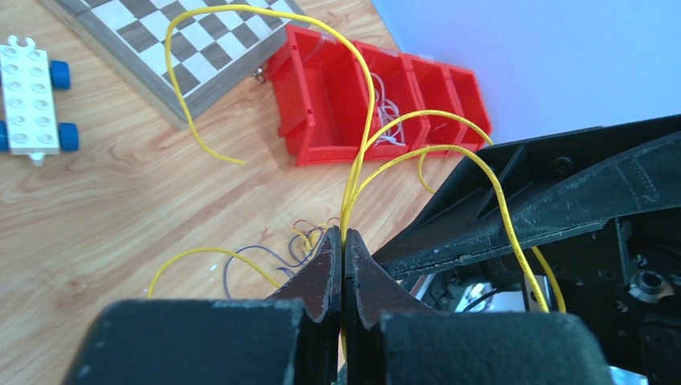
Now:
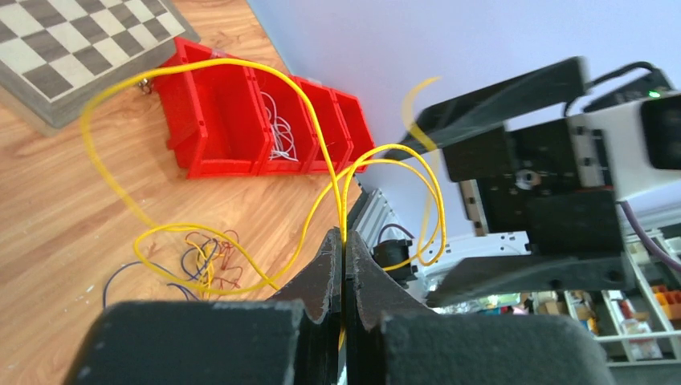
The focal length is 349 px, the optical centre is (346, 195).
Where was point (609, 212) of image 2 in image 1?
moved
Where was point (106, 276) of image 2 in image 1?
[226, 257]
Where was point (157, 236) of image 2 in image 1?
[269, 221]
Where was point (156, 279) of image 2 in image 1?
[267, 262]
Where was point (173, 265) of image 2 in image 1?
[281, 249]
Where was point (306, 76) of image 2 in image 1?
[416, 52]
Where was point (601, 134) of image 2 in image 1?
out of view
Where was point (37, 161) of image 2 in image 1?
[173, 152]
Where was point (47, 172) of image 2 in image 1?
[181, 162]
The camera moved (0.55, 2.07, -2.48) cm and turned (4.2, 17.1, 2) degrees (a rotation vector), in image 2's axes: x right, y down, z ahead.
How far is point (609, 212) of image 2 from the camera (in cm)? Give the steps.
In image 1: it moved, so can't triangulate
Depth by eye ≈ 20.8 cm
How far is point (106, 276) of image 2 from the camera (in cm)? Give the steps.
In image 1: (226, 257)
Lens distortion: small
Without the rotation = (226, 257) rotated by (-4.2, -17.1, -2) degrees = (91, 304)
Disparity in y = 304 − 276 = 28 px
Pixels from centre = 304 − 195 = 109 px
Depth = (focal length × move down − pixels from centre × move ahead) ÷ disparity = (349 × 2.07 − 109 × (-2.48)) ÷ 28 = (722.43 − (-270.32)) ÷ 28 = 992.75 ÷ 28 = 35.5 cm
